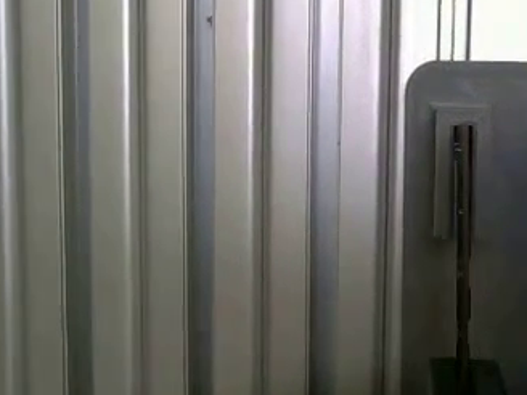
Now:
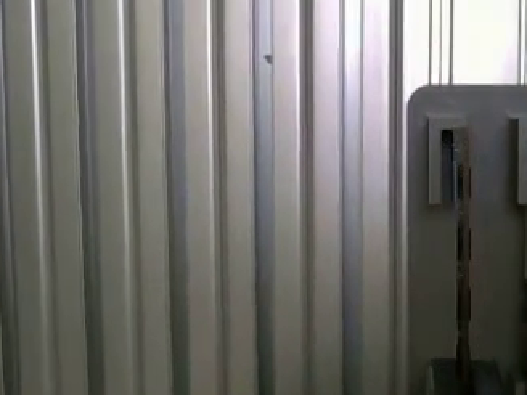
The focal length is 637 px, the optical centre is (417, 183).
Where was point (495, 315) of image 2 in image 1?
[526, 392]
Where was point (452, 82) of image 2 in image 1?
[470, 55]
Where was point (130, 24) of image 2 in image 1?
out of view
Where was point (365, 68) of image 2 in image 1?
[346, 35]
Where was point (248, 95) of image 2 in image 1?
[179, 72]
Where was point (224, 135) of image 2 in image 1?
[145, 128]
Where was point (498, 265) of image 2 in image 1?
out of view
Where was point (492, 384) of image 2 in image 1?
on the gripper
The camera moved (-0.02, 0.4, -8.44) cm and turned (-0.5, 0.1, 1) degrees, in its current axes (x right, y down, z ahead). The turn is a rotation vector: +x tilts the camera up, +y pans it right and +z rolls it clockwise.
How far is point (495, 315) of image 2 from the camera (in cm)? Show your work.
Same point in image 1: (526, 392)
Lens distortion: small
Without the rotation = (526, 392) rotated by (0.5, -0.1, -1) degrees = (528, 384)
Parallax in y = 384 - 315 = 69 px
Pixels from centre = 384 - 183 = 201 px
Depth = (focal length · move down - pixels from centre · move ahead) / parallax = (637 · 0.4 - 201 · (-8.44)) / 69 = (254.8 - (-1696.44)) / 69 = 1951.24 / 69 = 28.3 cm
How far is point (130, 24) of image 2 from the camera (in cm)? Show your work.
Same point in image 1: out of view, so can't triangulate
Depth ≈ 28.0 cm
